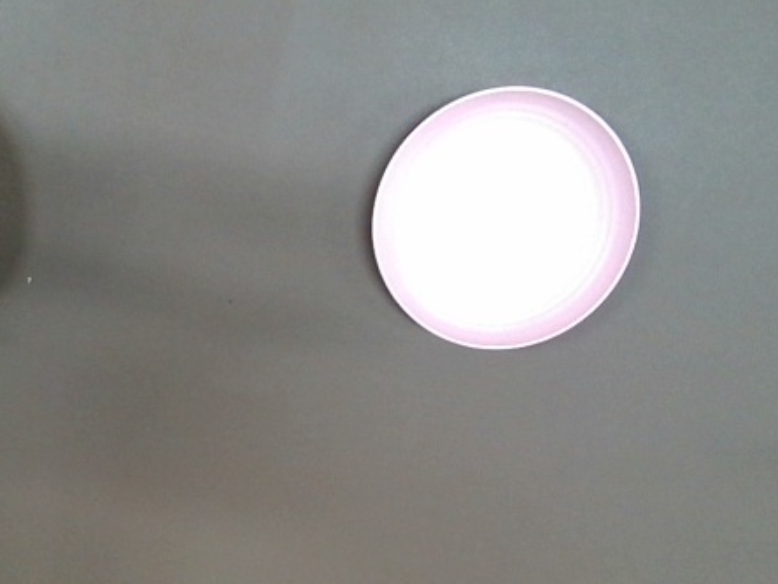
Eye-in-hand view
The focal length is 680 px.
**Question:** At which pixel can you see a pink plate, and how far away, in inches?
**Answer:** (507, 218), 20.4 inches

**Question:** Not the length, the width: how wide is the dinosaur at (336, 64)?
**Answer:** No dinosaur visible.

